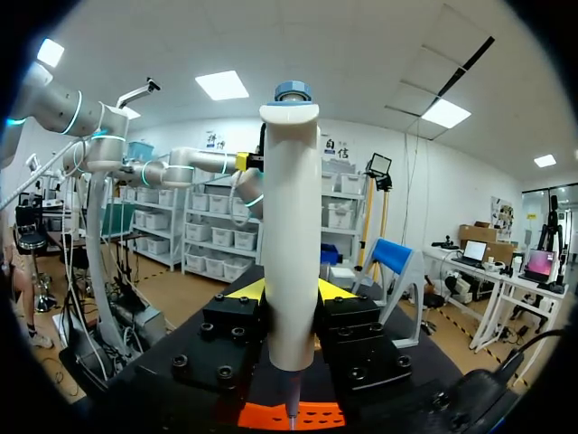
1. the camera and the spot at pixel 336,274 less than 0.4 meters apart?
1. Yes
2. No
2
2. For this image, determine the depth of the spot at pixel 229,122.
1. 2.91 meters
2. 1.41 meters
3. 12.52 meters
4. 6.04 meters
1
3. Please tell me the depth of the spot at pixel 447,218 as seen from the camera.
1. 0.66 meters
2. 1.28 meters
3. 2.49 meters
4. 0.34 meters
3
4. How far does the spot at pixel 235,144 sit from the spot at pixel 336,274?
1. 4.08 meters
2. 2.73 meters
2
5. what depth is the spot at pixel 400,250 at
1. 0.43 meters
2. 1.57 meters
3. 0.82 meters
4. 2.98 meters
1
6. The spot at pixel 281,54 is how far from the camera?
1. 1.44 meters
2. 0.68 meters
1
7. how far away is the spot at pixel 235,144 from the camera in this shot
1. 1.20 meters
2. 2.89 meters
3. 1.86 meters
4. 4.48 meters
2
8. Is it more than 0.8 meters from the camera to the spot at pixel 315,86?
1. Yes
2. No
1
